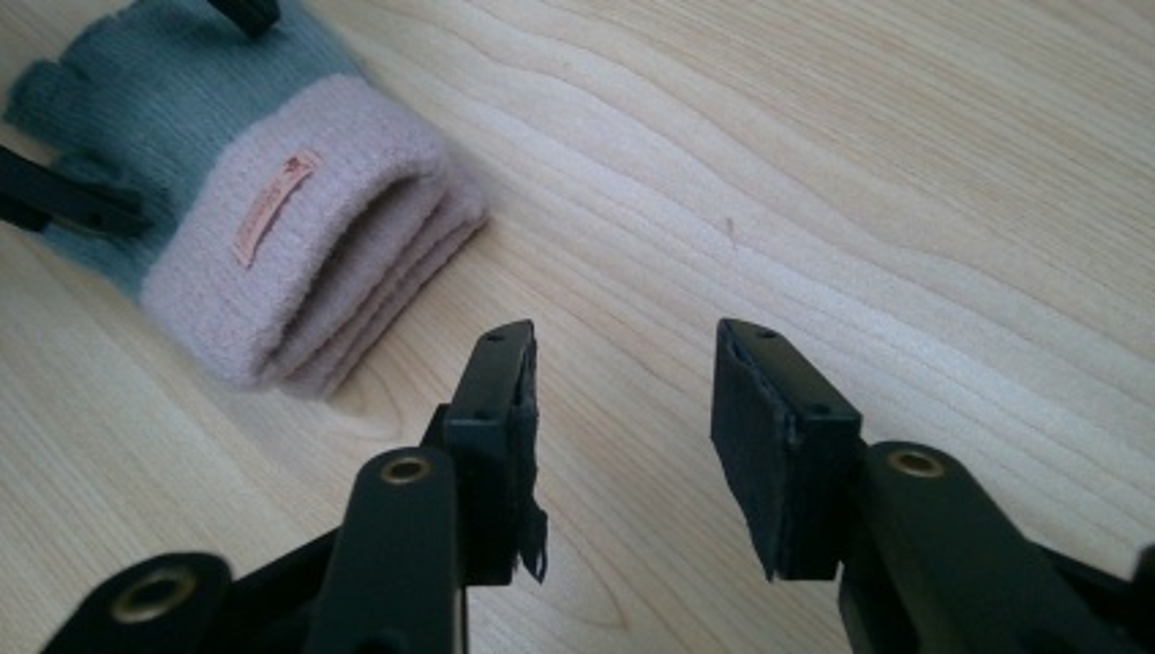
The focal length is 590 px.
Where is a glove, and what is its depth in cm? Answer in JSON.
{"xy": [314, 205], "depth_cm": 13.7}
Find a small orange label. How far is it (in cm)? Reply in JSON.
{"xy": [298, 167], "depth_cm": 14.4}
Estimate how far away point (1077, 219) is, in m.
0.158
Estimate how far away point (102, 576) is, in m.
0.161
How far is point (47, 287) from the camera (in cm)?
19.1
